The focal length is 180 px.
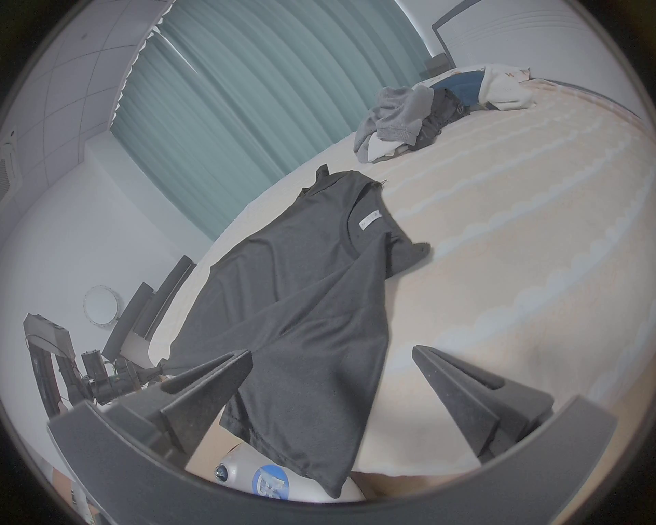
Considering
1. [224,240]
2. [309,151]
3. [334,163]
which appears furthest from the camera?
[309,151]

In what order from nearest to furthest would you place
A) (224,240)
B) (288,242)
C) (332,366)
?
1. (332,366)
2. (288,242)
3. (224,240)

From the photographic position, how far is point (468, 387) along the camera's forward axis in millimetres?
46

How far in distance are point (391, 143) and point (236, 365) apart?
42.1cm

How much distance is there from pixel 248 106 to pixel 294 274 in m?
1.804

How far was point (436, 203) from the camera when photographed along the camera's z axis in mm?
179

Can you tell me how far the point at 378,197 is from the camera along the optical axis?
0.835 ft

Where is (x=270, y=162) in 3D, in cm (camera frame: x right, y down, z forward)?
(-56.5, -98.7, 155.6)

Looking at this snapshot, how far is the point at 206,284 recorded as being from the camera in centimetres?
50.5

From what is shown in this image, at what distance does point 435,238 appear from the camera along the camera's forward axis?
0.152 meters

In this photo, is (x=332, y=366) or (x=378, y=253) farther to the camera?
(x=378, y=253)

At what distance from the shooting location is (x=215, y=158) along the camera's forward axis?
5.039 feet

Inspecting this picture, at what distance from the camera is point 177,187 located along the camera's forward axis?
1781mm

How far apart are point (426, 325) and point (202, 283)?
2.445 ft

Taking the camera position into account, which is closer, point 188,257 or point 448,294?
point 448,294

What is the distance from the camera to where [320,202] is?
14.73 inches

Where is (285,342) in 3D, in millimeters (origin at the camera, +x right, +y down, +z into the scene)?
(-40, 76, 158)

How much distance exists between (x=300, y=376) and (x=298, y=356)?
0.057 feet

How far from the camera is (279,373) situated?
140 mm

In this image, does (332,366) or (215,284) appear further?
(215,284)

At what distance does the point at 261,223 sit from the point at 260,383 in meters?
0.552

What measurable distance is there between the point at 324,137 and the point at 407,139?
4.492ft

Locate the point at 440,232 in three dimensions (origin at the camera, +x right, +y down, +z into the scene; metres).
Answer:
(0.109, -0.029, 0.152)
